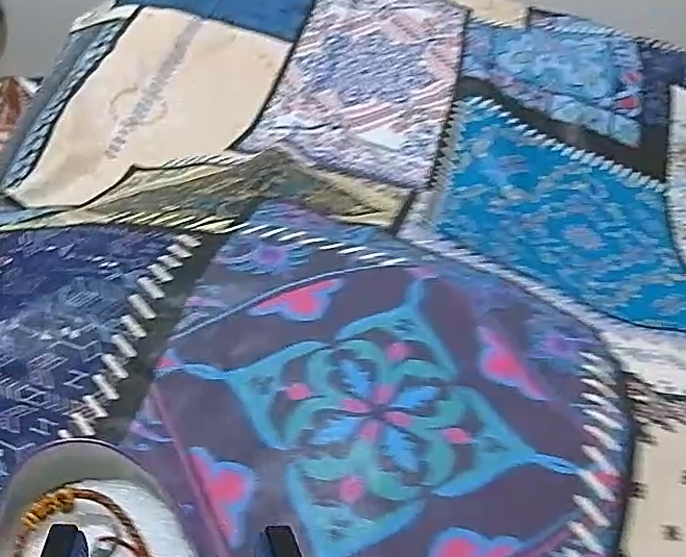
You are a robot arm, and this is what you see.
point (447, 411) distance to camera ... 24 cm
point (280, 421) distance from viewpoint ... 24 cm
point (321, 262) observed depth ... 30 cm
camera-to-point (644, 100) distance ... 60 cm
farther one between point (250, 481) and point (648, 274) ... Point (648, 274)
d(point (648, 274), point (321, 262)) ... 30 cm
